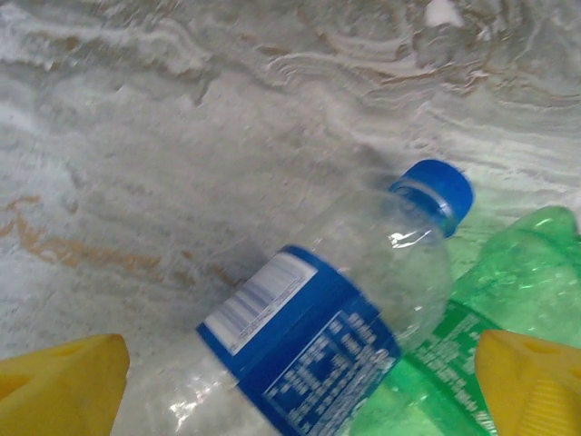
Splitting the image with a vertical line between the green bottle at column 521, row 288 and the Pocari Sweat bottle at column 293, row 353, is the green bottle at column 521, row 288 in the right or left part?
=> Right.
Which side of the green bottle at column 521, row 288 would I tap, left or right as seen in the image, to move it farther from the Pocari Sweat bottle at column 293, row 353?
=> Left.
